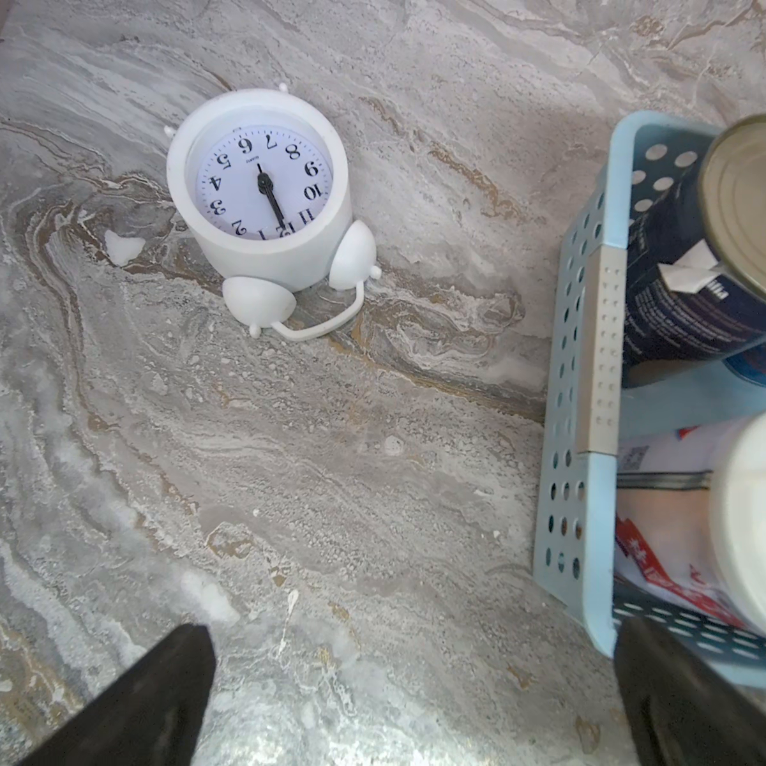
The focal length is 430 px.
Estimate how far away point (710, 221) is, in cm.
14.7
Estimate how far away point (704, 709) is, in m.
0.073
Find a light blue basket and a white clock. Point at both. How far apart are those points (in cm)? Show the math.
Light blue basket: at (593, 413), depth: about 15.7 cm
White clock: at (256, 161), depth: about 22.2 cm
Gap across the image: about 18.9 cm
Depth gap = 22.2 - 15.7 = 6.5 cm
Straight-line distance = sqrt(gap across the image^2 + depth gap^2) = sqrt(18.9^2 + 6.5^2) = 20.0 cm
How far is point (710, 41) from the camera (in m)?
0.308
